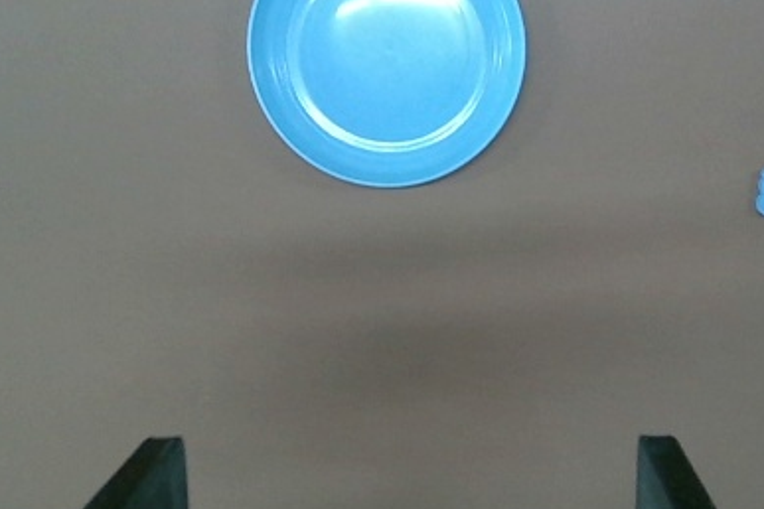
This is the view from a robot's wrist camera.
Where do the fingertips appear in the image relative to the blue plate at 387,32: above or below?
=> In the image, the fingertips are below the blue plate at 387,32.
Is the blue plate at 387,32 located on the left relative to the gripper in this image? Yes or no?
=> yes
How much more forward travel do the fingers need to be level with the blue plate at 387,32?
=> 16.0 inches in the pointing direction.
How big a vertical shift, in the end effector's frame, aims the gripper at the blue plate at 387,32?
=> I'd say 4.9 inches up.
